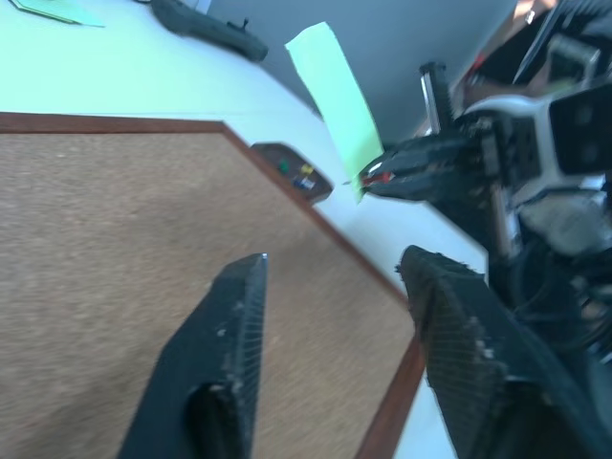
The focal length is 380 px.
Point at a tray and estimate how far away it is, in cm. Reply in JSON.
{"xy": [292, 172], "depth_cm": 39.9}
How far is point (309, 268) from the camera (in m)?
0.29
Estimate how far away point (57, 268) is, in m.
0.17
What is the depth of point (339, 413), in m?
0.20
